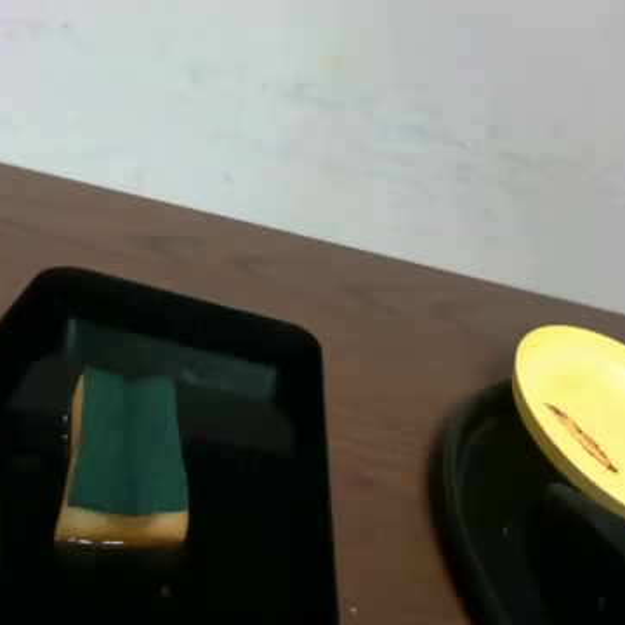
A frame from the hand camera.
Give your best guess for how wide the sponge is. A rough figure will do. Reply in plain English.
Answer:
About 49 millimetres across.
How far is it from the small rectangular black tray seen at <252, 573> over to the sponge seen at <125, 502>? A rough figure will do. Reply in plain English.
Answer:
I get 69 millimetres.
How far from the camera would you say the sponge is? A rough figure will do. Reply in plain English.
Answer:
It's roughly 241 millimetres from the lens.
